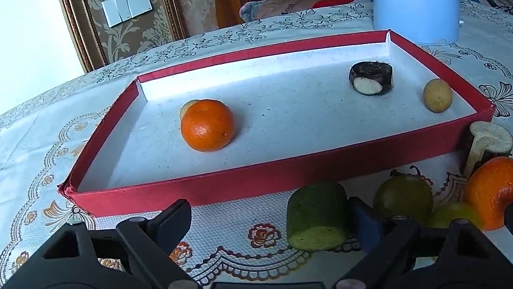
Q: A puck slides from the small yellow fruit near 437,91 horizontally toward the left border of the image. Will it go over the image's central vertical line?
(A) no
(B) yes
A: B
Q: From the camera's viewpoint, on which side of the orange near 208,122 is the small yellow fruit near 437,91 located: right or left?
(A) right
(B) left
A: A
